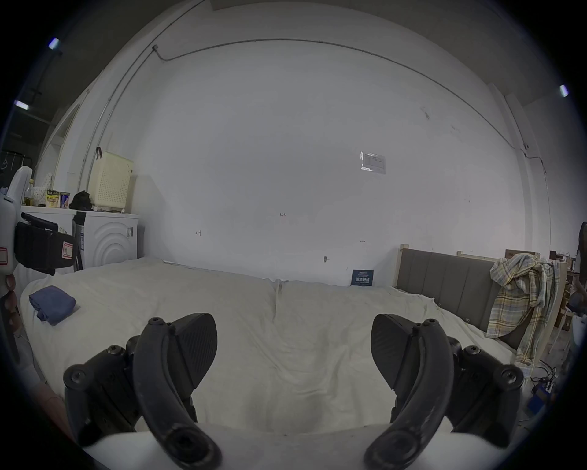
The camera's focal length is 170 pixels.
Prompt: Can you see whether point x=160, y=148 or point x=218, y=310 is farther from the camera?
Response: I'd go with point x=160, y=148.

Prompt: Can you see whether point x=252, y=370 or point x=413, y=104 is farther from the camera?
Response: I'd go with point x=413, y=104.

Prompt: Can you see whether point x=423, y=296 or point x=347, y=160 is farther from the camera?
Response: I'd go with point x=347, y=160.

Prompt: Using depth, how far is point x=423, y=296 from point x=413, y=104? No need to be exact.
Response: Approximately 6 feet.

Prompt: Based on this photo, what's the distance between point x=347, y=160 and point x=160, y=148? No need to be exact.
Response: Roughly 6 feet in a straight line.

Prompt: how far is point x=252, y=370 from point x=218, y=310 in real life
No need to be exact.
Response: roughly 1 foot

